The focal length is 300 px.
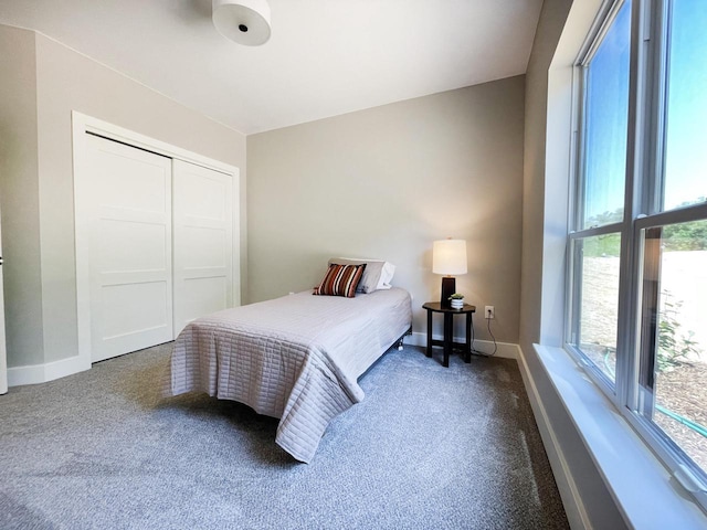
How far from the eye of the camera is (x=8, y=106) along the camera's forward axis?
79.7 inches

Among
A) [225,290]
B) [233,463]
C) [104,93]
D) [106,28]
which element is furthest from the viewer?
[225,290]

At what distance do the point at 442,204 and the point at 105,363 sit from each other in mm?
3313

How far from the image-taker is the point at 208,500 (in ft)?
3.72

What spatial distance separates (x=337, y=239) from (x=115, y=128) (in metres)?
2.21

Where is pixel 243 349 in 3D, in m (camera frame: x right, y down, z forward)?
(-0.58, 0.45, 1.57)

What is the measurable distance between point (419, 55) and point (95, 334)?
11.5 ft

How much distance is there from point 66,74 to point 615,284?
369cm

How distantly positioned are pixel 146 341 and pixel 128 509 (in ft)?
7.08

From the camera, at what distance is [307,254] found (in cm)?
354

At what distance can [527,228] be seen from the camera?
2352 millimetres

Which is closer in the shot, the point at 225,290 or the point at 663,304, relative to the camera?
the point at 663,304

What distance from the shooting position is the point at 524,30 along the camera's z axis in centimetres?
210

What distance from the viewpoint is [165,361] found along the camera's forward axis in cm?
256

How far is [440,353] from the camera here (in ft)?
9.21

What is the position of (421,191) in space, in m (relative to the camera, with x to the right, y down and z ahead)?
(0.69, -0.74, 2.99)

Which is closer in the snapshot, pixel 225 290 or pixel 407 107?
pixel 407 107

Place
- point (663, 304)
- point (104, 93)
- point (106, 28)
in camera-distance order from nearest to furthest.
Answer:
point (663, 304) → point (106, 28) → point (104, 93)

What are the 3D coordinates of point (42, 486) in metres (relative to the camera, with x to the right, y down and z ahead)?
(-1.25, 0.89, 1.19)

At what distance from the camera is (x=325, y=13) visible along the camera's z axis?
192 centimetres

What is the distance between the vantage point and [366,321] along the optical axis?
193 cm

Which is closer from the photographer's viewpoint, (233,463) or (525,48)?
(233,463)

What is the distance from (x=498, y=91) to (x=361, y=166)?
1.43 metres
